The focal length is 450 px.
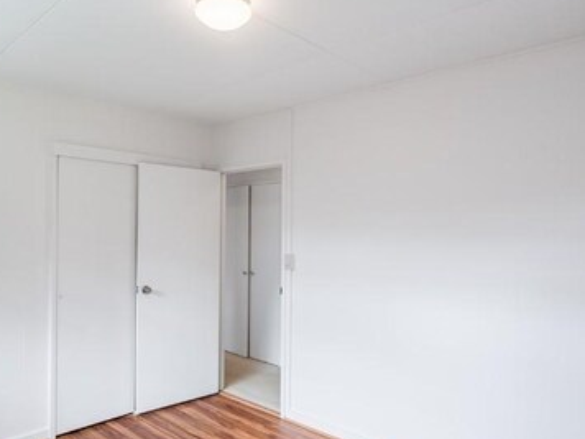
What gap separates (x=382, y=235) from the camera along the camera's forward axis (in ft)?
9.98

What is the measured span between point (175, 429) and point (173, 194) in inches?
72.4

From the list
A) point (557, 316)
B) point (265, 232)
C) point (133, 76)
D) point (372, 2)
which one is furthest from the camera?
point (265, 232)

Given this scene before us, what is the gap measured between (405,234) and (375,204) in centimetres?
29

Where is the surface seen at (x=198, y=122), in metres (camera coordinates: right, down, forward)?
(-0.88, -0.88, 4.05)

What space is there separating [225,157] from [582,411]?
10.2 feet

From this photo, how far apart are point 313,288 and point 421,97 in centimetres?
153

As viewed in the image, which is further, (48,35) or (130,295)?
(130,295)

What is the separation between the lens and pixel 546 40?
2.39 meters

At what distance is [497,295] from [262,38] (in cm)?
189

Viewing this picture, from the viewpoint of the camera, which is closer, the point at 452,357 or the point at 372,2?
the point at 372,2

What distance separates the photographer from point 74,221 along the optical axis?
3.17 metres

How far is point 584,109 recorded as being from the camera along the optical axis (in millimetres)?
2337

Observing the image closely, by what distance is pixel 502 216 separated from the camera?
257 centimetres

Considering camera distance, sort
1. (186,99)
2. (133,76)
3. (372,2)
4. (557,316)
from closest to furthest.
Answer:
(372,2) < (557,316) < (133,76) < (186,99)

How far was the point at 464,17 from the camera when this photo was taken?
7.04ft

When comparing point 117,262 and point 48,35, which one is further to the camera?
point 117,262

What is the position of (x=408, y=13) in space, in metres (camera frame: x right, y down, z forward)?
(0.52, -0.94, 2.10)

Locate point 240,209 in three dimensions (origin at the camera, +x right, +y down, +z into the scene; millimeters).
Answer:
(-649, -116, 5405)

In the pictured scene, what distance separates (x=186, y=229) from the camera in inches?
150

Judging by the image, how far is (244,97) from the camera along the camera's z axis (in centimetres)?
334

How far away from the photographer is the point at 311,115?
3.44m

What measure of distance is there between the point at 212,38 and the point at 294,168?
140 centimetres
